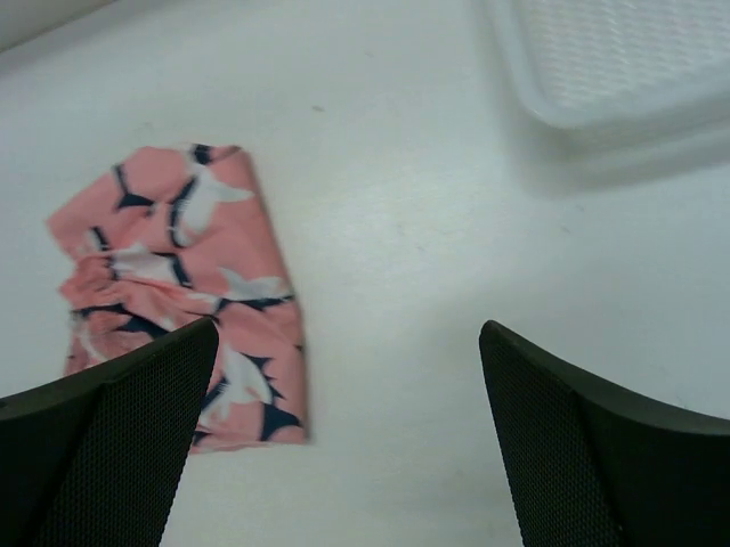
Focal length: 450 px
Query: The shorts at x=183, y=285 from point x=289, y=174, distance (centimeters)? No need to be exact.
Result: About 16 centimeters
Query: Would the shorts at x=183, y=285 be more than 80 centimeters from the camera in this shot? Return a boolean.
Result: False
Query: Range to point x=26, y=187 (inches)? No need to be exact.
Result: About 21 inches
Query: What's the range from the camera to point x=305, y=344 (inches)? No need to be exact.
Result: About 17 inches
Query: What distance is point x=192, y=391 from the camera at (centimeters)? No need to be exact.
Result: About 13 centimeters
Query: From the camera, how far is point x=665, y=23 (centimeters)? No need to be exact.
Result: About 37 centimeters
